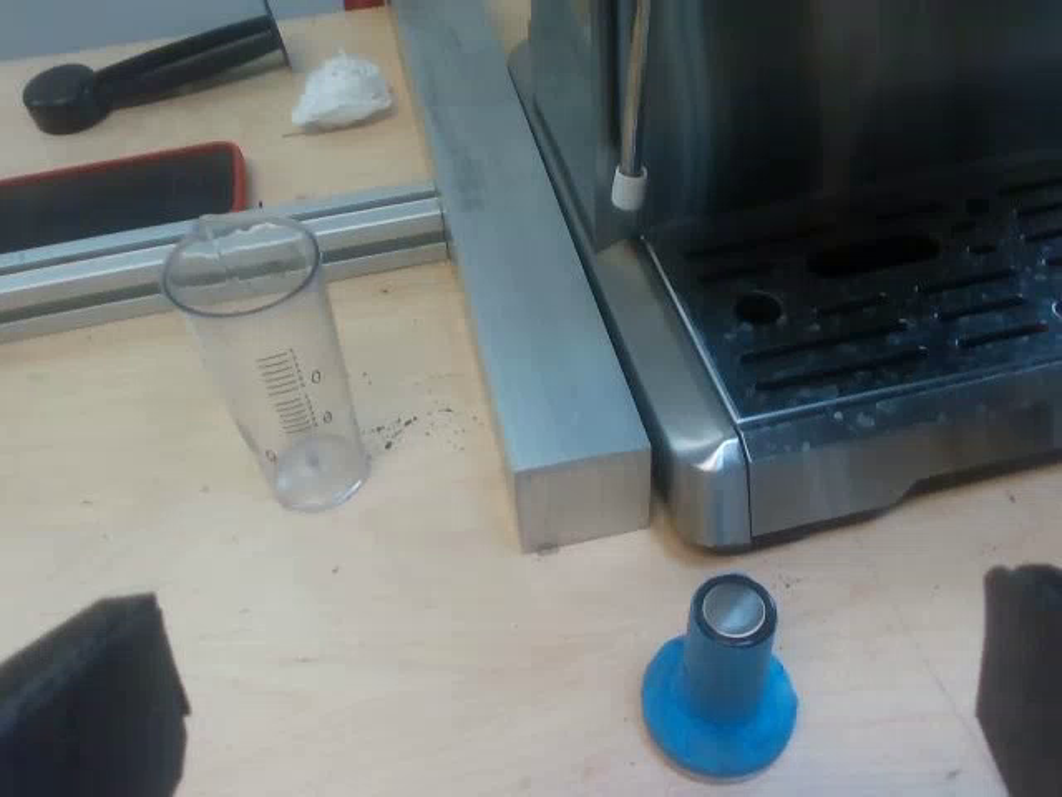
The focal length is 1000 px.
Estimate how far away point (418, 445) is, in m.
0.426
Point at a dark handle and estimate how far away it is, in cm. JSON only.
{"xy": [150, 75], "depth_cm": 60.1}
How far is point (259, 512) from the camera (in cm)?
40.7
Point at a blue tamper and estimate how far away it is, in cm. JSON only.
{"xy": [719, 681], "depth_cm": 29.9}
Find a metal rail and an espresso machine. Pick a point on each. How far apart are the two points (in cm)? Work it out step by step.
Metal rail: at (531, 332), depth ≈ 39.5 cm
Espresso machine: at (863, 299), depth ≈ 39.1 cm
Offset in the image plane ≈ 12.9 cm
Depth offset = 39.5 − 39.1 = 0.4 cm
Distance = √(offset in the image plane² + depth offset²) = √(12.9² + 0.4²) = 12.9 cm
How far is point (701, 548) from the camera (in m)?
0.385
